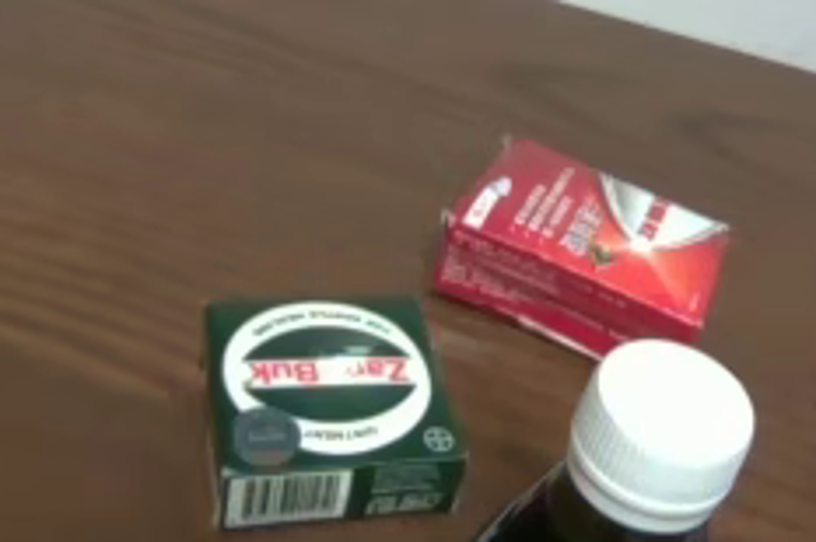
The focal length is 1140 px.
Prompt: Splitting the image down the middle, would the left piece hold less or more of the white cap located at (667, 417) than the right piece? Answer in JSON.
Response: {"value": "less"}

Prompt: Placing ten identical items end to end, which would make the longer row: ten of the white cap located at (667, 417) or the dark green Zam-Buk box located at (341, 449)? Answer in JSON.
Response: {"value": "the dark green Zam-Buk box"}

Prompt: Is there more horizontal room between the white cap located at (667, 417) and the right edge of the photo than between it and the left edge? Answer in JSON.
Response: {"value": "no"}

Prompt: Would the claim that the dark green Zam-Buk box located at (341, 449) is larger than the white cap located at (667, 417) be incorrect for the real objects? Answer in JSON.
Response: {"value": "no"}

